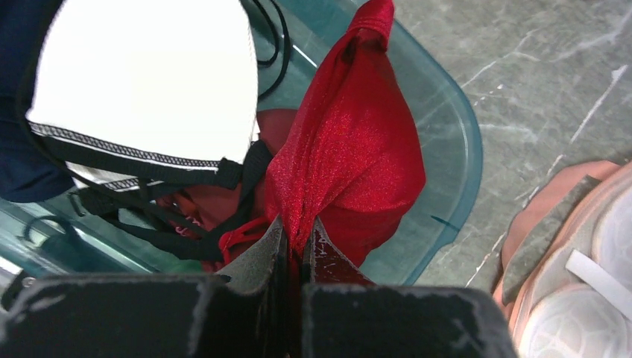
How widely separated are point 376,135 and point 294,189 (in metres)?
0.048

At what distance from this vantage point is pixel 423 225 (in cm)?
31.0

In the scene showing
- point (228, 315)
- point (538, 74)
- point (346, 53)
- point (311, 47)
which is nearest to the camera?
point (228, 315)

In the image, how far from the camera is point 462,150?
0.217m

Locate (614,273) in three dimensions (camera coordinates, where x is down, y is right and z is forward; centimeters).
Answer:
(9.8, 31.9, 34.0)

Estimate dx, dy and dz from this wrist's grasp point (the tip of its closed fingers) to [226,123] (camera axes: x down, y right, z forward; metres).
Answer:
(-0.055, -0.052, 0.062)

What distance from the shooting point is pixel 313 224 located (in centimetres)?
12.2

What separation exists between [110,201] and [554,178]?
39.6 cm

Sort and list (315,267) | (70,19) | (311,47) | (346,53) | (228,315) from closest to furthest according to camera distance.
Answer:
(228,315)
(315,267)
(346,53)
(70,19)
(311,47)

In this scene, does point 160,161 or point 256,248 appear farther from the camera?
point 160,161

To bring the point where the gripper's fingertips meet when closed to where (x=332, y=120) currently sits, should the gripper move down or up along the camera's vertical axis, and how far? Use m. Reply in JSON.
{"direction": "up", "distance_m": 0.041}

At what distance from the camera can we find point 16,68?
0.570 ft

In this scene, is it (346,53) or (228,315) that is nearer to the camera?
(228,315)

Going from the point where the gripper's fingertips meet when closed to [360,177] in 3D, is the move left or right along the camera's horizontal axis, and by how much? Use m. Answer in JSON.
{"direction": "right", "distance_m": 0.025}

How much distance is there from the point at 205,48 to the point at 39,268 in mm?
218

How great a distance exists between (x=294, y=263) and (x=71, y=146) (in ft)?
0.561

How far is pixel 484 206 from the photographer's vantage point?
319 mm

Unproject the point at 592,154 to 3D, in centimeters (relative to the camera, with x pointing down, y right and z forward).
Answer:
(-2.9, 29.2, 33.5)

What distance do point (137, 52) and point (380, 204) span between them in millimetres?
164

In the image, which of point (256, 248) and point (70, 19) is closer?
point (256, 248)

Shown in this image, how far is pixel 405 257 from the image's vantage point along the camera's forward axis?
31.0 cm

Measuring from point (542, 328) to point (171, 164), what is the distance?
397 mm

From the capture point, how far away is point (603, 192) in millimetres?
313

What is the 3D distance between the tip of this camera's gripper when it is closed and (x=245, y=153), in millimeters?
85

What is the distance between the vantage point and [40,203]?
0.794 ft

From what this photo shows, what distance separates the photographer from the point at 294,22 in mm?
267

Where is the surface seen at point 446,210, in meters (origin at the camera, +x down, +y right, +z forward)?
(0.021, 0.091, 0.223)
